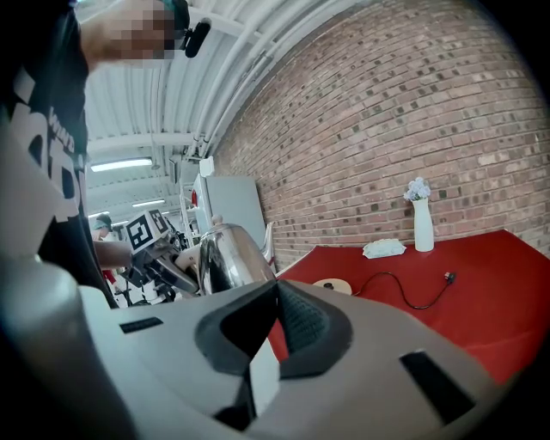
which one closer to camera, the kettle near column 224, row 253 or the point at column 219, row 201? the kettle near column 224, row 253
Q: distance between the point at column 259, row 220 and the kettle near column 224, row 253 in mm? 1111 millimetres
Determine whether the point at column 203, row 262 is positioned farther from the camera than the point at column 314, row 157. no
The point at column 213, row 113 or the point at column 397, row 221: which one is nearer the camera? the point at column 397, row 221
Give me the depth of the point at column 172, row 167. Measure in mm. 2431 millimetres
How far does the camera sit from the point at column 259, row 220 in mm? 1318 millimetres
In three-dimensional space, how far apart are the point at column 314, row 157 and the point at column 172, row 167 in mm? 3208 millimetres
